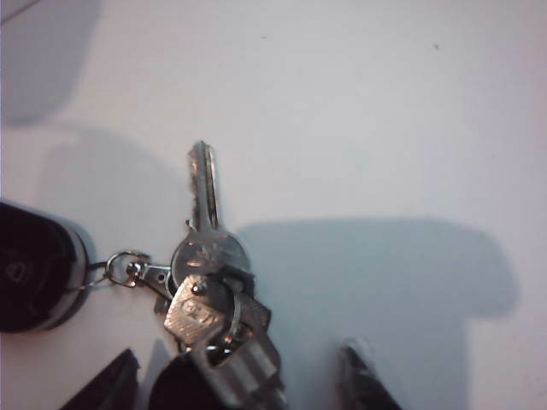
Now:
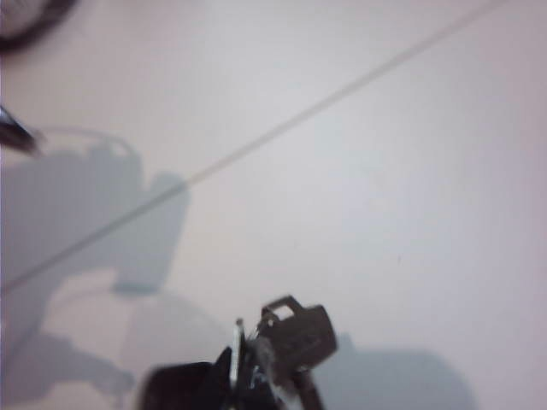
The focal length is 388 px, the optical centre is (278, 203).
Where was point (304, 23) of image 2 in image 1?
out of view
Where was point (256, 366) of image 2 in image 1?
on the gripper
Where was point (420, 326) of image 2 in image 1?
[468, 145]
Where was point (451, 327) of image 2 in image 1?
[520, 144]
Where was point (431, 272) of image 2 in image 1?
[489, 62]
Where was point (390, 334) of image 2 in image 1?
[416, 160]
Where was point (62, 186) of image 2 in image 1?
out of view
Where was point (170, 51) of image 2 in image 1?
out of view
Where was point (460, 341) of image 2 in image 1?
[533, 164]
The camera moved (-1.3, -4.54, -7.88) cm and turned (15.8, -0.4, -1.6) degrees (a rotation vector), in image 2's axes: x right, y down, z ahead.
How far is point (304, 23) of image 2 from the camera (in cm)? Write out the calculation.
Same point in image 1: out of view, so can't triangulate
Depth by eye ≈ 33.8 cm
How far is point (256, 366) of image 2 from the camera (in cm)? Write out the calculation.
Same point in image 1: it moves with the camera, so can't triangulate
Depth by eye ≈ 8.7 cm
